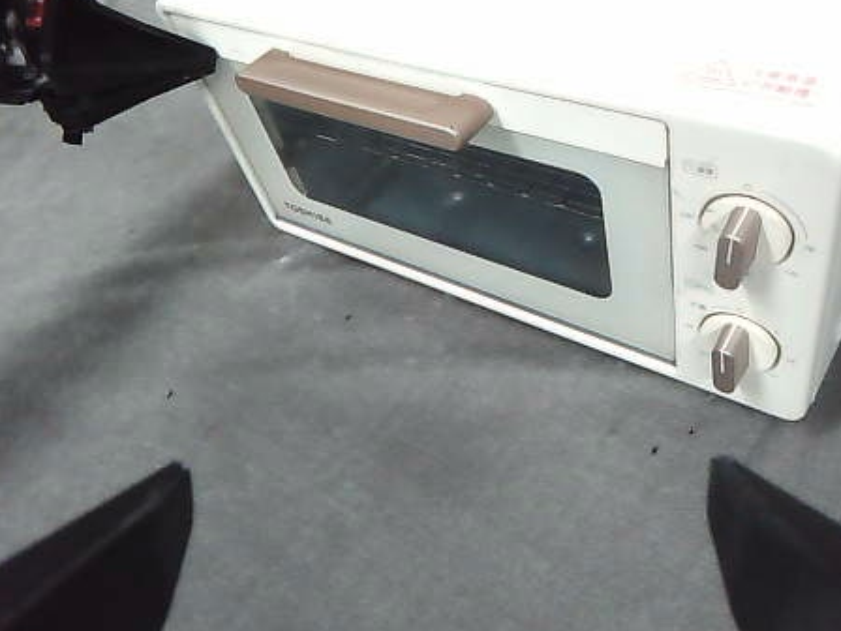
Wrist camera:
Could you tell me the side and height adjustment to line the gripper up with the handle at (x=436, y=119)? Left by 0.6 centimetres, up by 0.7 centimetres
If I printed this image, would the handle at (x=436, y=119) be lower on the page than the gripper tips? No
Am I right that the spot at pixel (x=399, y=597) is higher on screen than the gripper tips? No
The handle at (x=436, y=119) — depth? 36.2 centimetres
